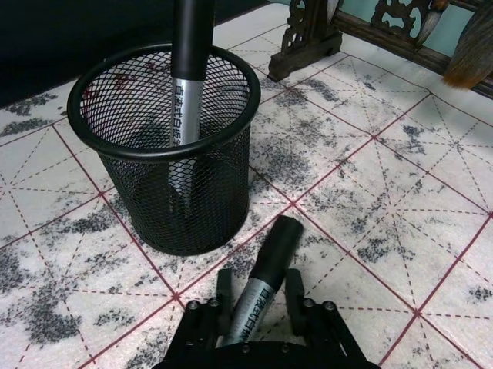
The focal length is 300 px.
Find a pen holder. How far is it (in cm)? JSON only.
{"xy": [178, 199], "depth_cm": 14.7}
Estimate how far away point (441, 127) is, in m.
0.27
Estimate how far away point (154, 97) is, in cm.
20.4
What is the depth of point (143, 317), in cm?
16.8
